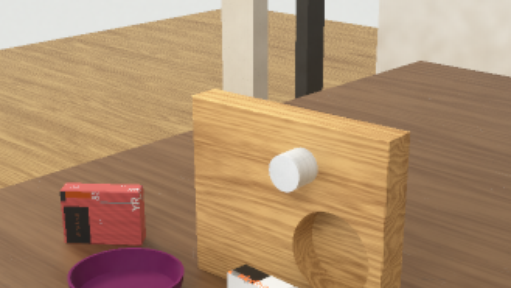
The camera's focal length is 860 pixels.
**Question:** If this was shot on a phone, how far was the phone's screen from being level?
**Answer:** 71 degrees

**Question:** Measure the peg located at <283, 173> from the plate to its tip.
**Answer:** 2 centimetres

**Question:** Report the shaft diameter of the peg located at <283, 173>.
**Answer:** 2 centimetres

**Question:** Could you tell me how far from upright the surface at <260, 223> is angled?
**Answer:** 0 degrees

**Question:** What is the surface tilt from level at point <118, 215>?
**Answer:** 90 degrees

